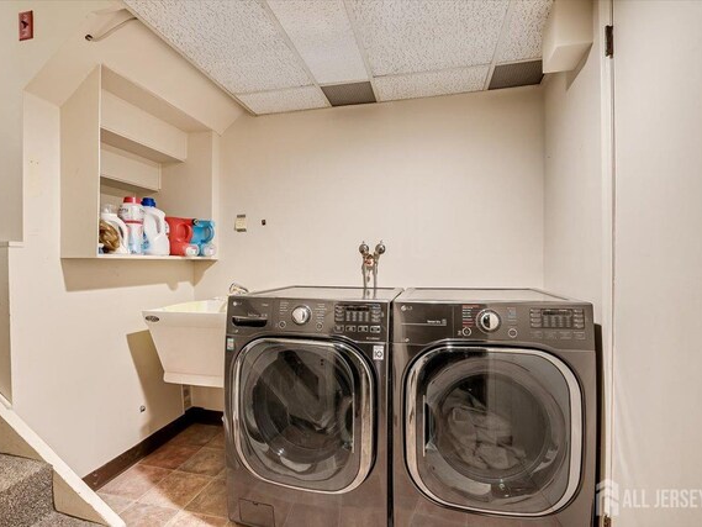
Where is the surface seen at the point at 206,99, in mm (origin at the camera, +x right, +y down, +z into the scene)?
(-913, -1043, 2174)

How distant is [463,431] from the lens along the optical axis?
1303mm

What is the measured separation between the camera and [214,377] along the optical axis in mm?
1902

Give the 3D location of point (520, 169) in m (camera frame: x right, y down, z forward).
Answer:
(1.03, -0.57, 2.00)

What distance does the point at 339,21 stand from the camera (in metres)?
1.50

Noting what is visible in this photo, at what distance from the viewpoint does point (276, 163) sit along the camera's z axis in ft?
7.89

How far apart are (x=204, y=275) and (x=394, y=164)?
1590 mm

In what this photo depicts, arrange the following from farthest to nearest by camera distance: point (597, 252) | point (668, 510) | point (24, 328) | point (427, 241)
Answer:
1. point (427, 241)
2. point (24, 328)
3. point (597, 252)
4. point (668, 510)

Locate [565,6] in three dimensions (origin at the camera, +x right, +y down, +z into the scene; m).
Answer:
(0.86, -1.02, 1.31)

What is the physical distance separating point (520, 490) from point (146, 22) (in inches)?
98.3

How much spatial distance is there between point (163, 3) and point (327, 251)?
57.6 inches

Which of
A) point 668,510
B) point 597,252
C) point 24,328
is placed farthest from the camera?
point 24,328

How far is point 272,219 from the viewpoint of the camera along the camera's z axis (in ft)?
7.91

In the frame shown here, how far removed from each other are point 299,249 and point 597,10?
1.92 meters

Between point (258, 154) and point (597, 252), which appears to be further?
point (258, 154)

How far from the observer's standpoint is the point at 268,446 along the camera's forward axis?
1481mm

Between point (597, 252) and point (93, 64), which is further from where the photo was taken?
point (93, 64)

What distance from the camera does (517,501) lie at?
1226 mm

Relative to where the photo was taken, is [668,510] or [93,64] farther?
[93,64]

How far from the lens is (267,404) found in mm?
1498

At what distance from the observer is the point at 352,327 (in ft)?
4.58

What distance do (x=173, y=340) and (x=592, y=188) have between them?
7.05 feet

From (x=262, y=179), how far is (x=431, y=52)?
1.36m
